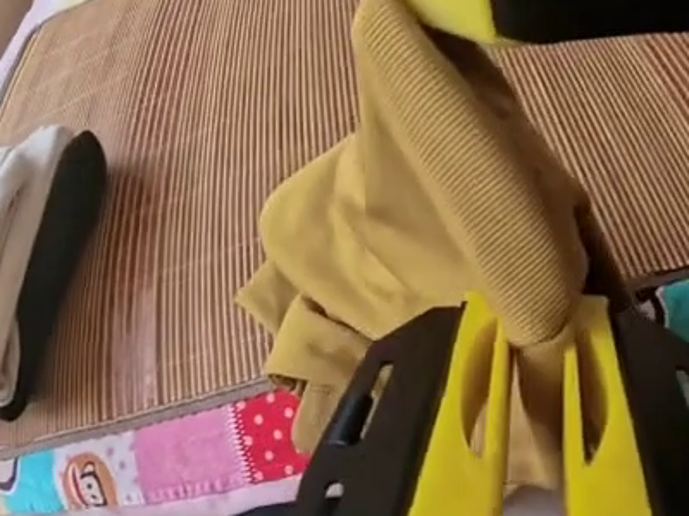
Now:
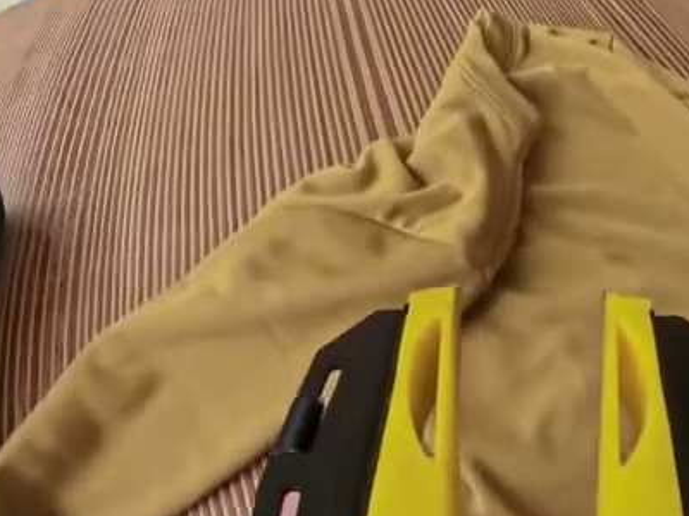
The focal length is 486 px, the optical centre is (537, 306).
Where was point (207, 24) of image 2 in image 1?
[263, 11]
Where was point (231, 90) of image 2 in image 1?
[283, 65]
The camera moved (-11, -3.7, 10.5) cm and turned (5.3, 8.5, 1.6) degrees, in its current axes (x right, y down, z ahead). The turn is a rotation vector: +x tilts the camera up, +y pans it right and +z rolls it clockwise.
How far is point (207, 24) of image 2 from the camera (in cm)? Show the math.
Same point in image 1: (263, 11)
Lens distortion: too large to triangulate
Depth ≈ 45.8 cm
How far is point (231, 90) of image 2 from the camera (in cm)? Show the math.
Same point in image 1: (283, 65)
Lens distortion: too large to triangulate
Depth ≈ 41.6 cm
